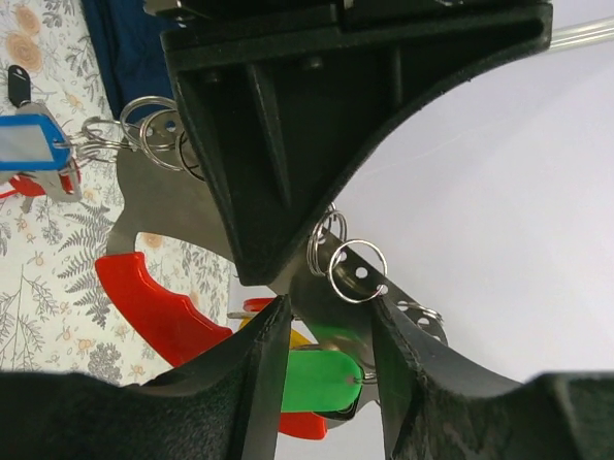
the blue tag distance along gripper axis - 1.0in
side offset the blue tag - 3.7in left
